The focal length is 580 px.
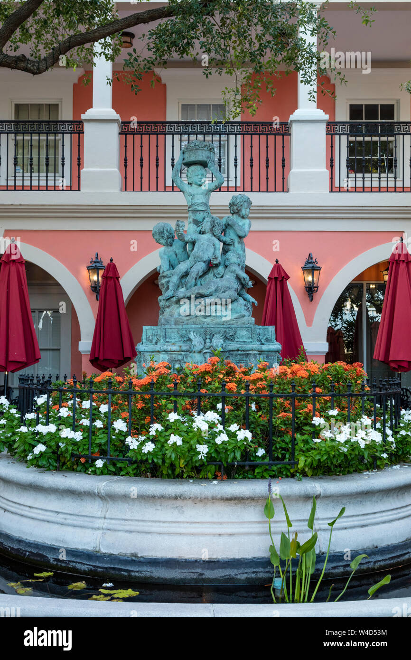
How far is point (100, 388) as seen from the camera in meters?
5.45

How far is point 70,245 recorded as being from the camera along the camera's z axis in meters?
9.73

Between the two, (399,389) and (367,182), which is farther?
(367,182)

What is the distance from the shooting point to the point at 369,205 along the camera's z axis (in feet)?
31.6

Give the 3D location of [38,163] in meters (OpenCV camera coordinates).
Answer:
(-2.94, -2.93, 10.12)

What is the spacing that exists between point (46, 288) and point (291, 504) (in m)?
9.21

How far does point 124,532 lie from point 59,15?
6.58 m

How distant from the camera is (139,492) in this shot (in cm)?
333

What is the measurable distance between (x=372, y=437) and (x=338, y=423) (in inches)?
10.0

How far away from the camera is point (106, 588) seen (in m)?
3.12

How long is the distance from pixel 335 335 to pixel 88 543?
352 inches

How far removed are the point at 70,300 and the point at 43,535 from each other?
8.47 metres

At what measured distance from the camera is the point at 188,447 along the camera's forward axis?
352cm

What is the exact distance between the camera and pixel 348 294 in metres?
11.5

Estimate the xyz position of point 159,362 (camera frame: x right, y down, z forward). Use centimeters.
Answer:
(-46, 32, 577)

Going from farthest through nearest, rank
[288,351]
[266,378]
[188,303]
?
[288,351] > [188,303] > [266,378]

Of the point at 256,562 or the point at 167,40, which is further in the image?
the point at 167,40

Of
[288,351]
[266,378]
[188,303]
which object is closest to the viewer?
[266,378]

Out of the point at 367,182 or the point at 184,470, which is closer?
the point at 184,470

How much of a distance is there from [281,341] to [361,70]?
6774 mm

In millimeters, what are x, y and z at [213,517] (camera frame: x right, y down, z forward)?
(45, 1078, 3318)

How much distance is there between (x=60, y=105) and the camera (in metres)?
11.5
